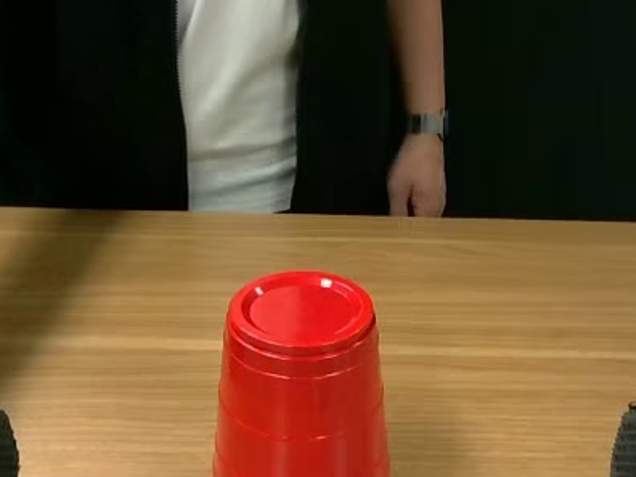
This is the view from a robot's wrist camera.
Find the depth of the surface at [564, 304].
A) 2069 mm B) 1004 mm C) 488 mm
C
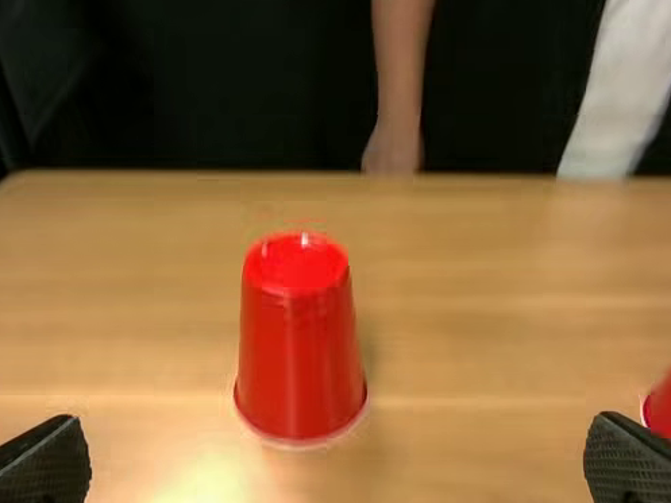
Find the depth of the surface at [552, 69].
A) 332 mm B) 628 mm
B
